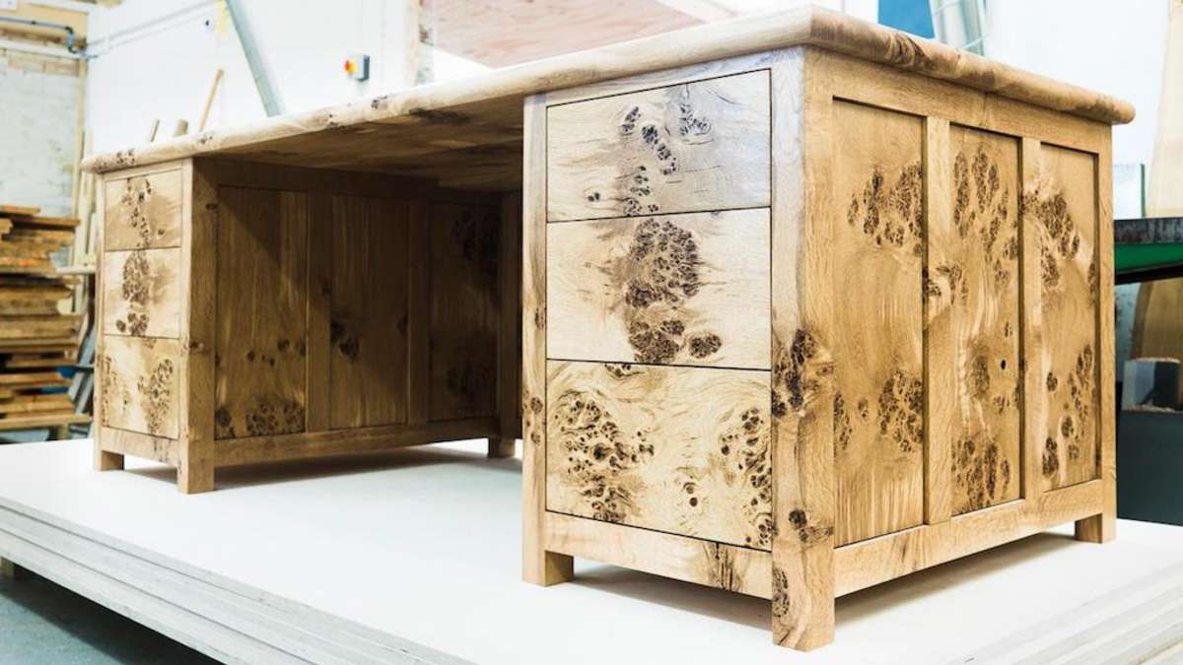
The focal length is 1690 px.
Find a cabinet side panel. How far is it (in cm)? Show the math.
Position in the image: (876, 321)
Edge pixels: (873, 107), (880, 534)
Apparent size = √((880 - 873)² + (534 - 107)²) = 427 px
Physical size ≈ 56.8 cm
Depth = focal length × physical size / apparent size = 1690 × 56.8 / 427 = 224.8 cm
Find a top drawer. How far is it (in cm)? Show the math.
Position in the image: (661, 152)
Edge pixels: (546, 170), (769, 130)
Apparent size = √((769 - 546)² + (170 - 130)²) = 227 px
Physical size ≈ 30.6 cm
Depth = focal length × physical size / apparent size = 1690 × 30.6 / 227 = 227.8 cm
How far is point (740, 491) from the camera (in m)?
2.187
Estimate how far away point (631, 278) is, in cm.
232.7
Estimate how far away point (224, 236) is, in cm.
338.3
